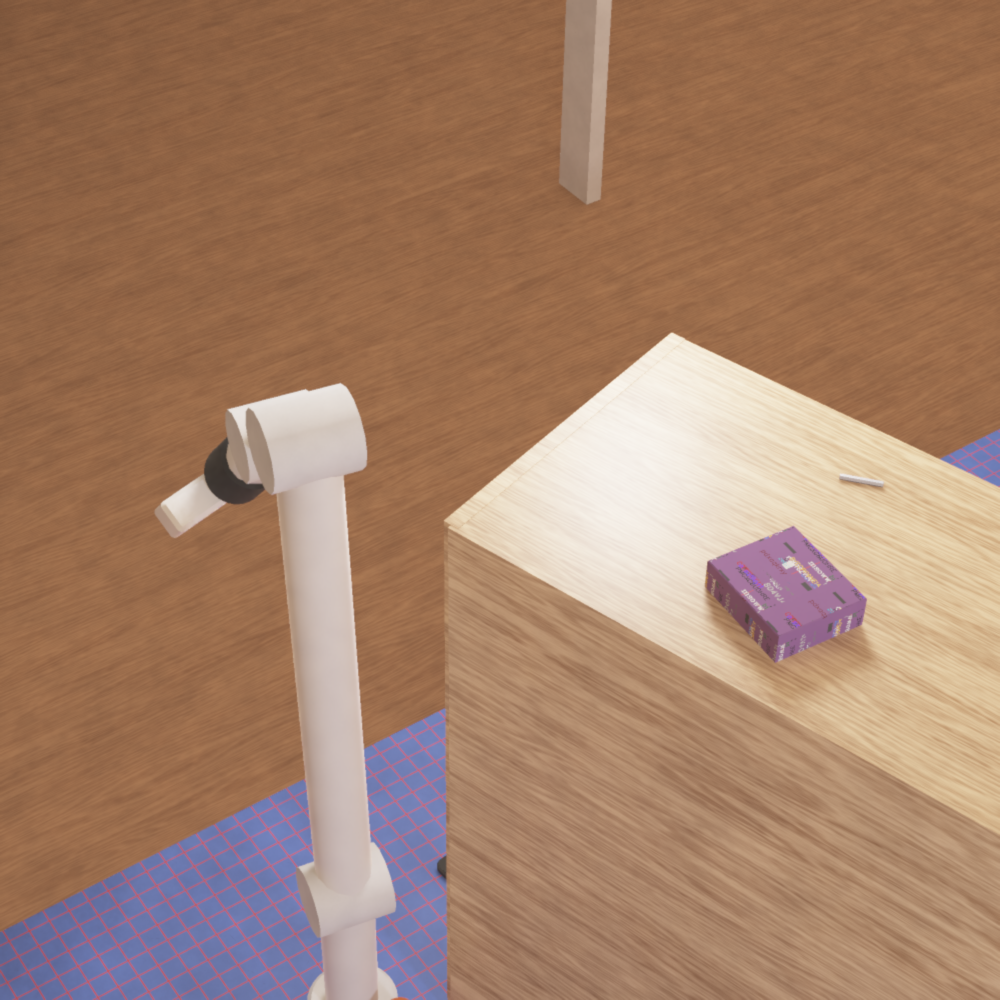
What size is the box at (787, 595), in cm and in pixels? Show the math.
Physical size ≈ 9.0 cm
Endpoints: (742, 546), (827, 638)
Size in pixels = sqrt((827 - 742)^2 + (638 - 546)^2) = 125 px
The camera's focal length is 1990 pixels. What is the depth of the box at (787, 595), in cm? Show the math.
Depth = focal length * physical size / size in pixels = 1990 * 9.0 / 125 = 143.3 cm
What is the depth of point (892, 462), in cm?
152.1
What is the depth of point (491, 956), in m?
1.768
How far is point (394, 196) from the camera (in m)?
4.160
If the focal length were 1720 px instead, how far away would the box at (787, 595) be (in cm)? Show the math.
Depth = focal length * physical size / size in pixels = 1720 * 9.0 / 125 = 123.8 cm
